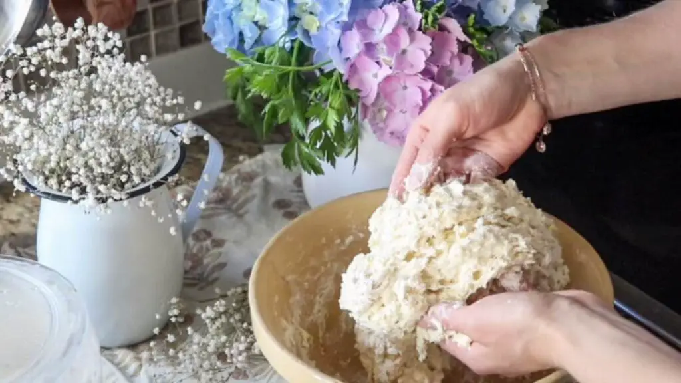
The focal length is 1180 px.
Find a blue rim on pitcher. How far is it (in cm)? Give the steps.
Location: (134, 193)
Edges: (28, 191), (183, 163)
Apparent size = sqrt((183 - 28)^2 + (191 - 163)^2) = 158 px
True size: about 13.7 cm
Distance from the camera = focal length * true size / apparent size = 1180 * 13.7 / 158 = 102.3 cm
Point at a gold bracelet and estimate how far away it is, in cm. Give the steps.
Location: (536, 91)
Edges: (523, 45), (545, 149)
Apparent size = sqrt((545 - 523)^2 + (149 - 45)^2) = 106 px
True size: about 9.9 cm
Distance from the camera = focal length * true size / apparent size = 1180 * 9.9 / 106 = 110.2 cm
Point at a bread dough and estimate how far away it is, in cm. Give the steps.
Location: (442, 269)
Edges: (356, 336), (530, 201)
Apparent size = sqrt((530 - 356)^2 + (336 - 201)^2) = 220 px
True size: about 18.2 cm
Distance from the camera = focal length * true size / apparent size = 1180 * 18.2 / 220 = 97.6 cm
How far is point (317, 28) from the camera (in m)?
1.068
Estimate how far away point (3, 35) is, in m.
1.114
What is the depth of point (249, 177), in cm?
133.1
